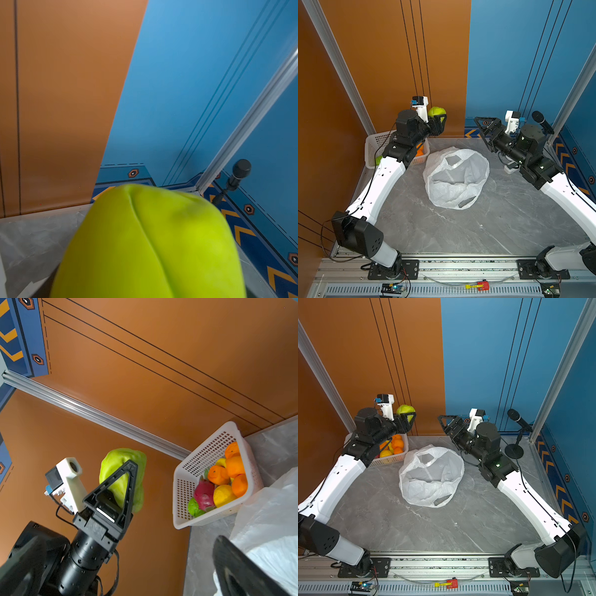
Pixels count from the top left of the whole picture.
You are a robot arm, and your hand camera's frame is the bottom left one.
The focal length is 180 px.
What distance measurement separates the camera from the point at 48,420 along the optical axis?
706 millimetres

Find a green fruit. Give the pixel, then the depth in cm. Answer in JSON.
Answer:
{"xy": [123, 479], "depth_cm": 23.3}

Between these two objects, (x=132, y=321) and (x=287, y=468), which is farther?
(x=287, y=468)

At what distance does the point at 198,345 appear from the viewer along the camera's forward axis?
44.4 centimetres

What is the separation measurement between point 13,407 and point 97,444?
0.370 meters

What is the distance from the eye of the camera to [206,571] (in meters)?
0.620

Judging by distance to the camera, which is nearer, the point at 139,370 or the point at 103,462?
the point at 103,462

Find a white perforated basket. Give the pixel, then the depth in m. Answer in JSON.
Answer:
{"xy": [204, 449], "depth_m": 0.725}

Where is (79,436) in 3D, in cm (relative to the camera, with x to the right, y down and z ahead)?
(-31.1, -4.6, 74.1)

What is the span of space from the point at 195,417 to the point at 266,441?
0.227m

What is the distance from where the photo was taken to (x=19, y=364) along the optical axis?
628 mm

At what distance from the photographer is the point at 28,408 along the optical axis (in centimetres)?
68.5

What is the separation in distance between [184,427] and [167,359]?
311 millimetres

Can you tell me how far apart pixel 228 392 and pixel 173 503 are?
437 millimetres

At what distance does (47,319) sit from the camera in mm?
452

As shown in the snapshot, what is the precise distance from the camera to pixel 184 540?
2.617 ft

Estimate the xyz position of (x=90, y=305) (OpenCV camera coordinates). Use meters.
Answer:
(-0.142, -0.319, 0.407)

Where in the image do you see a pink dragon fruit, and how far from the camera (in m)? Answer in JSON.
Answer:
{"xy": [204, 494], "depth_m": 0.642}

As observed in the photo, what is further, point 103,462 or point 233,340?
point 233,340

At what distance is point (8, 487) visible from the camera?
0.579 meters
